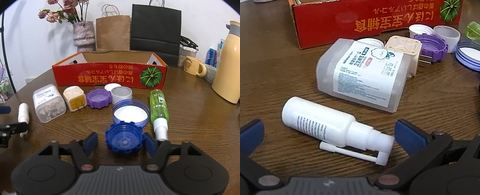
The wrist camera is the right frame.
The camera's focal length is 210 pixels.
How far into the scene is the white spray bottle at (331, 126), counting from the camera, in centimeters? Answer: 15.9
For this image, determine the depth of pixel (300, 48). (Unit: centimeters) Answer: 29.3
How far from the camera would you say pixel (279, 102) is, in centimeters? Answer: 21.2
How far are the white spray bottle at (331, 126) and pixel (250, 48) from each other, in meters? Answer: 0.244
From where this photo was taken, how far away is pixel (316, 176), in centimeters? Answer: 15.2
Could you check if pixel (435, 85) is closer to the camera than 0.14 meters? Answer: no
